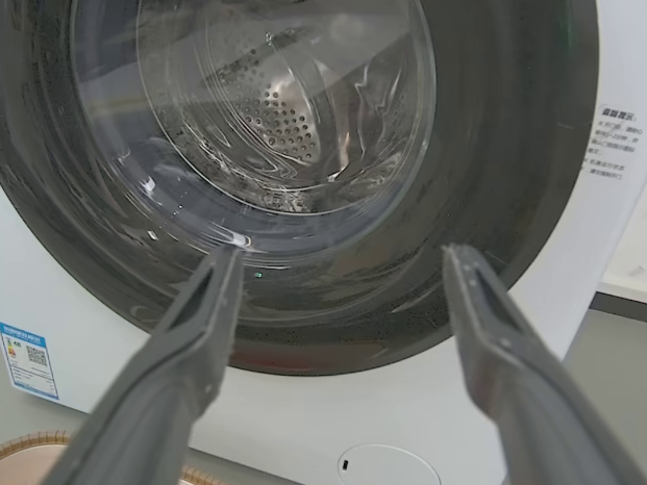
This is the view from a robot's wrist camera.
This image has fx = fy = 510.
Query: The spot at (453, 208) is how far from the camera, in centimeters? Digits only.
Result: 37.2
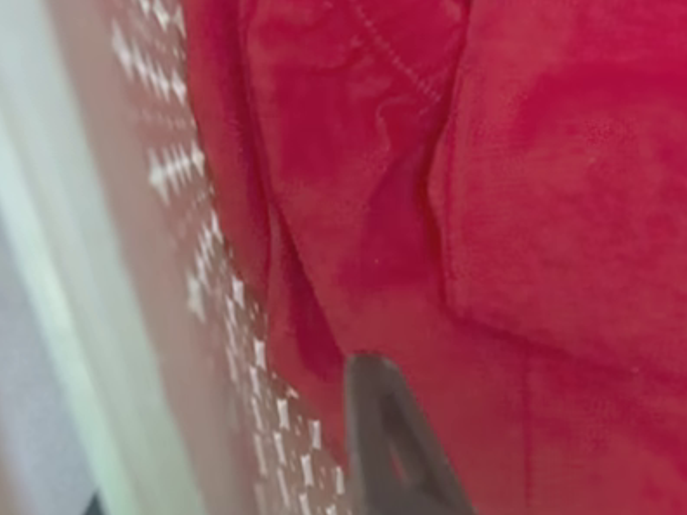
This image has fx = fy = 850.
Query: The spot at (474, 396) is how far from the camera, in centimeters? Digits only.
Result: 15.6
